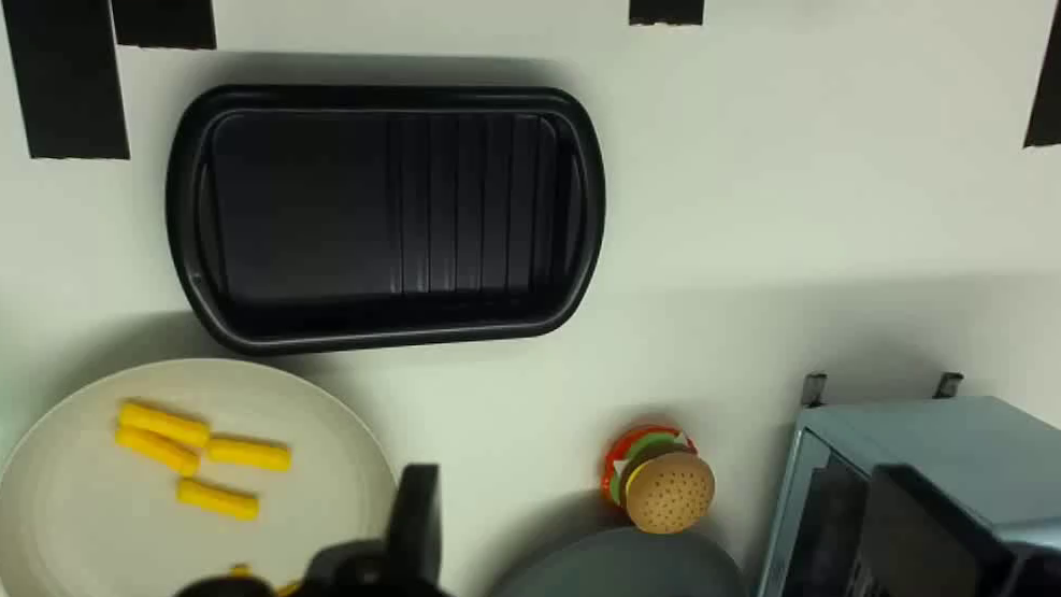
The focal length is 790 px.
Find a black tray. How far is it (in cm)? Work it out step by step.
Position in the image: (386, 211)
Edges: (167, 220), (603, 220)
Span in the image = 603 − 167 = 436 px
Actual span ≈ 25.4 cm
Distance from the camera = focal length × actual span ÷ span in the image = 790 × 25.4 ÷ 436 = 46.0 cm
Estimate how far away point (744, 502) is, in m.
0.653
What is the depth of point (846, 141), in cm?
53.9
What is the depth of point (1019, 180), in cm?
59.1
